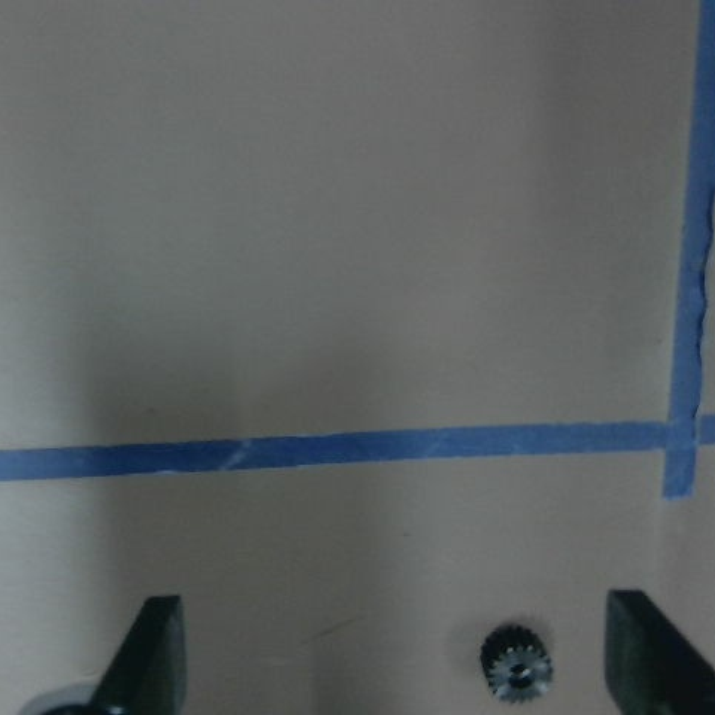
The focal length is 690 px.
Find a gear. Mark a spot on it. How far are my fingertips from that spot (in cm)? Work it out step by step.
Where the fingertips would meet: pixel (389, 608), depth ≈ 16.0 cm
Gear: pixel (516, 662), depth ≈ 22.5 cm
Ahead = object depth − fingertip depth = 22.5 − 16.0 = 6.5 cm
Right of the fingertips ≈ 4.6 cm
Down from the fingertips ≈ 4.1 cm
Total distance = √(ahead² + right² + down²) = √(6.5² + 4.6² + 4.1²) = 9.0 cm
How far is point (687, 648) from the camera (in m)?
0.118
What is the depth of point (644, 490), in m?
0.220
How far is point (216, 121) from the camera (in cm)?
19.4
